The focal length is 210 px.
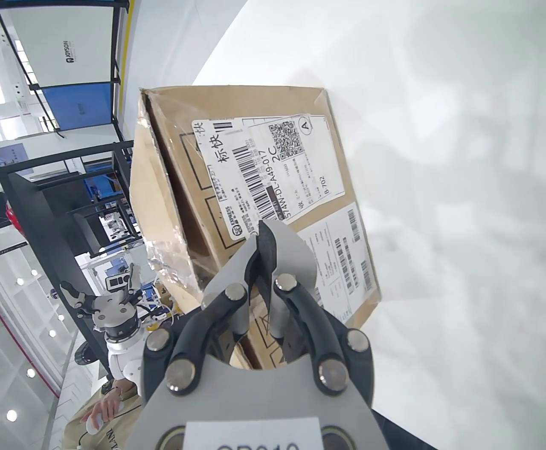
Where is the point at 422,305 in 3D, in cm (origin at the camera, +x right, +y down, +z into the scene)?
(15.5, 8.5, 20.1)

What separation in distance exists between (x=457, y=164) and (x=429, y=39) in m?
0.09

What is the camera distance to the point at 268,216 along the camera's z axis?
150 mm

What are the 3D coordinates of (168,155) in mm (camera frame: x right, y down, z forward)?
(-59, -39, 122)

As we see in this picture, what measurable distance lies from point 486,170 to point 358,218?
10.3 centimetres

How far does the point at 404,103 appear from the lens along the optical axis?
5.91 inches

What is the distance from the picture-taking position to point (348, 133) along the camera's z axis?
0.628 ft

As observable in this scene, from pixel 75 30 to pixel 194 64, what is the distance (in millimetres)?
1709

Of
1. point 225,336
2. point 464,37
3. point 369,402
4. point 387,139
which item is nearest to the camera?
point 369,402

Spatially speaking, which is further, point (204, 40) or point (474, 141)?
point (204, 40)

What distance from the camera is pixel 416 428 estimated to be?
0.26 metres

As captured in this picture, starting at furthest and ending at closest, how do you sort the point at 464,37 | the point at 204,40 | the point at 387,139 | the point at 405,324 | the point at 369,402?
the point at 204,40
the point at 405,324
the point at 387,139
the point at 464,37
the point at 369,402

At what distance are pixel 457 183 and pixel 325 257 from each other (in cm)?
11.4

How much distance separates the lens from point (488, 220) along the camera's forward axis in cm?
13.8

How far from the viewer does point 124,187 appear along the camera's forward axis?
0.94 meters

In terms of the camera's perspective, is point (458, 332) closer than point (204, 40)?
Yes

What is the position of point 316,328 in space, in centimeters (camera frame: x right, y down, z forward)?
(1.6, 3.5, 6.6)

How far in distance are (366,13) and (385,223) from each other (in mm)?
174

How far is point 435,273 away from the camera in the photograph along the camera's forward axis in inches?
7.10

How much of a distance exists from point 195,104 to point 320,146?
10.9cm

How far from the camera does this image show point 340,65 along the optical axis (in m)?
0.17

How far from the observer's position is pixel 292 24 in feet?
0.62
